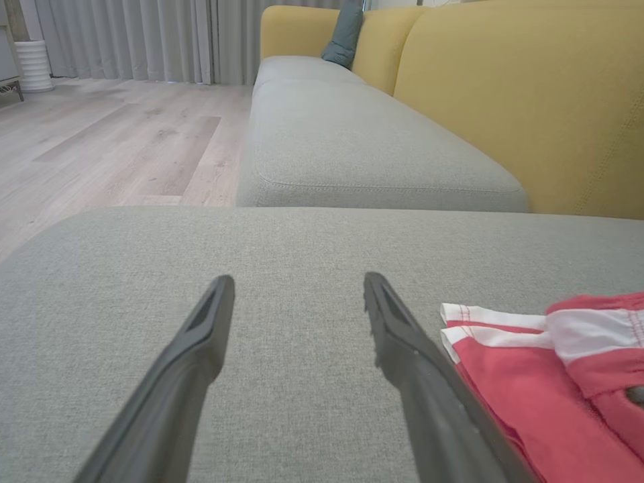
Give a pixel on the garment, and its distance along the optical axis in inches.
505,376, 8.2 inches

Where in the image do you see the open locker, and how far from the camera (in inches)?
No open locker in view

